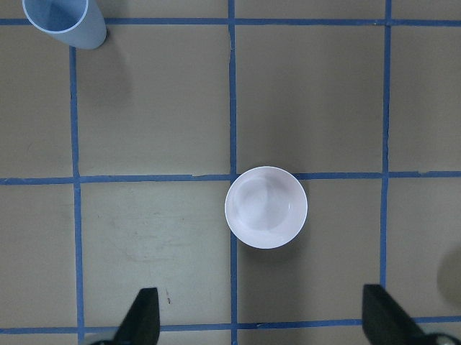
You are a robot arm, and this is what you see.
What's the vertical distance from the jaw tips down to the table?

The tips are 36.2 centimeters up.

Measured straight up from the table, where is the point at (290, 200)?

Its height is 1.5 centimeters.

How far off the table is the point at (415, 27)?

It's 0.0 centimeters up.

